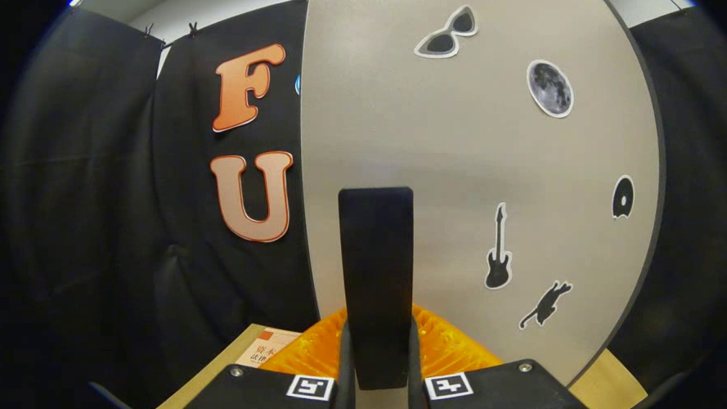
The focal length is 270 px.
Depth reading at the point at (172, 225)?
approx. 0.712 m
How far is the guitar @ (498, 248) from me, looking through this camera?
approx. 0.166 m
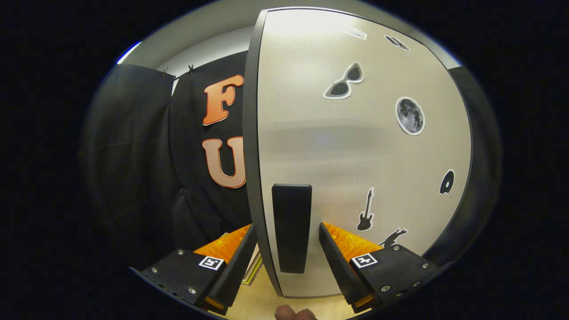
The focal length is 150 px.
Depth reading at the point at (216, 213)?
approx. 0.748 m
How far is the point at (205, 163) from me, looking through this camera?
approx. 0.678 m
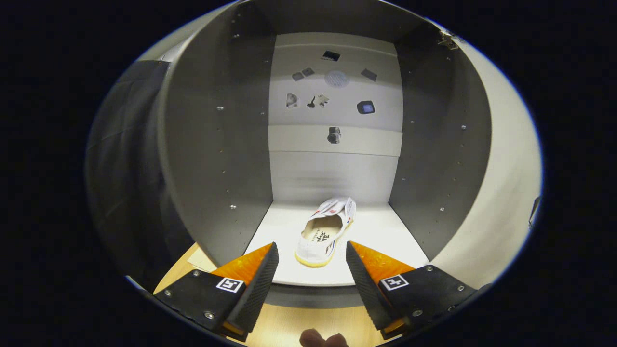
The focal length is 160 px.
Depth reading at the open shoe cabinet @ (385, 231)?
approx. 0.287 m
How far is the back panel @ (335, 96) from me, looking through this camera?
approx. 0.303 m
